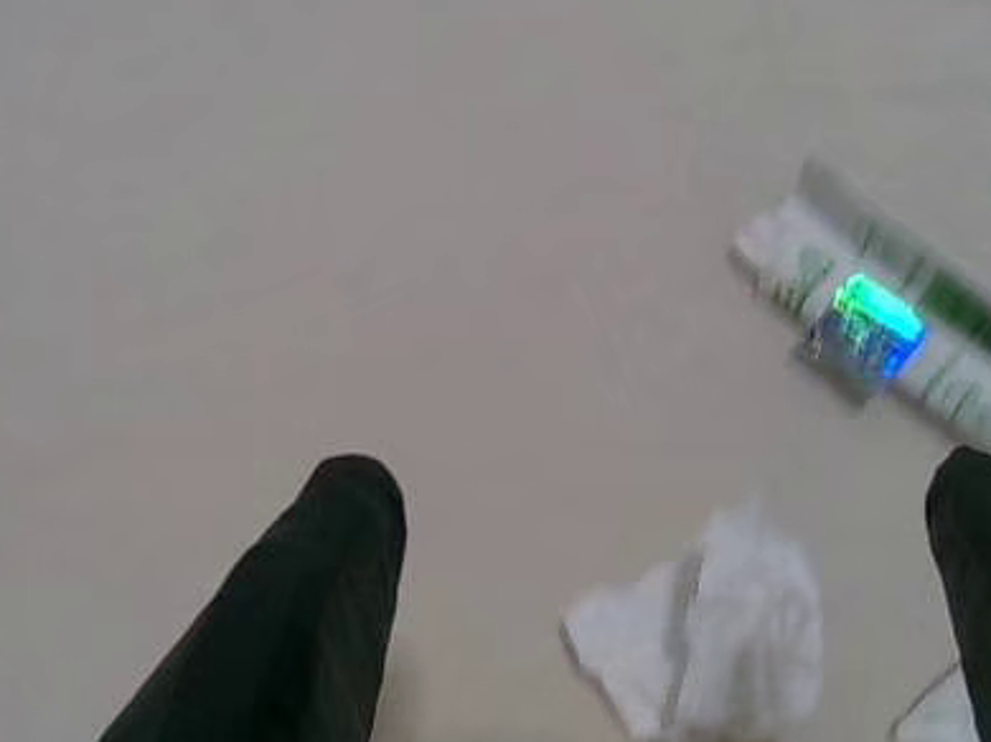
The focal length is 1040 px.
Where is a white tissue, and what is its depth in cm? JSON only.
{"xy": [707, 646], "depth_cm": 22.1}
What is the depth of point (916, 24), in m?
0.325
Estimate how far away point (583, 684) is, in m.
0.218
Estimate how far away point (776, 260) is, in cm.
27.3
